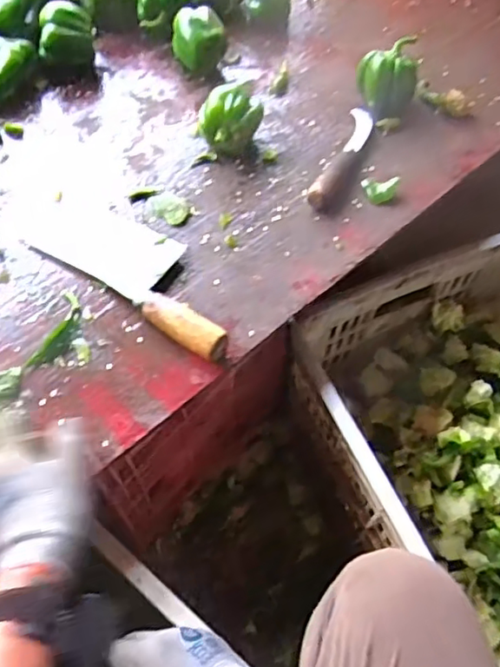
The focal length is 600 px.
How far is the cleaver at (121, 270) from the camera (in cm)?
60.4
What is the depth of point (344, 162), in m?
0.682
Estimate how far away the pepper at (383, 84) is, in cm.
73.8
